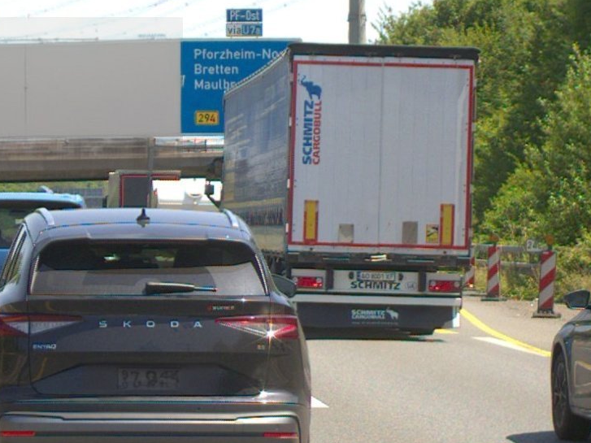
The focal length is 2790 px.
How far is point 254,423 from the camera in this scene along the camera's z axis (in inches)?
550

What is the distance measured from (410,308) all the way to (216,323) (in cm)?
2383

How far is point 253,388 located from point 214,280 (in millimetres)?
574

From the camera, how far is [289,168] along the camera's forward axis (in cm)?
4257

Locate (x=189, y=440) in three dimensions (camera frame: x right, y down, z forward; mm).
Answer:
(-532, 1091, 13963)

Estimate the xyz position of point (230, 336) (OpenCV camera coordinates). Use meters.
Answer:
(-0.33, 0.58, 14.09)

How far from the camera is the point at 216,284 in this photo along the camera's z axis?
14.2 metres

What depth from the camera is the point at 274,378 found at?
46.4ft

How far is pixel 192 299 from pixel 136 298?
29 centimetres

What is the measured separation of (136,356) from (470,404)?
1079 cm

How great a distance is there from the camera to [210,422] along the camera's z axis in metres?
14.0

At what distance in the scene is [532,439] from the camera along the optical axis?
2039 cm

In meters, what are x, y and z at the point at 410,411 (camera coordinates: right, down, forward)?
(0.95, 1.56, 23.10)

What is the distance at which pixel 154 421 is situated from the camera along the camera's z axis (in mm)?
14008

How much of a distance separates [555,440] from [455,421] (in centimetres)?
161

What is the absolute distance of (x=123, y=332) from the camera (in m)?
14.0

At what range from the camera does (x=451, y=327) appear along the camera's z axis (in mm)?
37774
